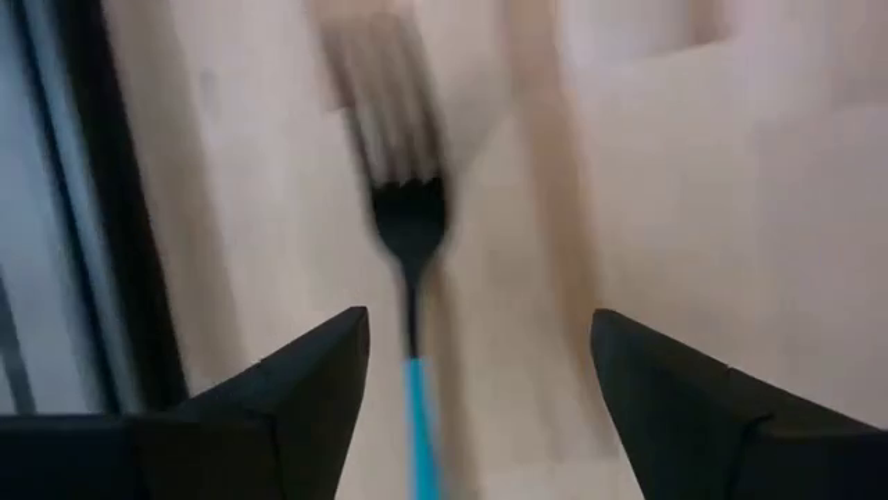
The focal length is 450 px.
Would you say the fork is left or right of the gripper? left
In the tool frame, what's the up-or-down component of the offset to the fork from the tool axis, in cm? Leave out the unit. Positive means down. -6.2
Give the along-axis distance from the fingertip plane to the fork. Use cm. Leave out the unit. 4.9
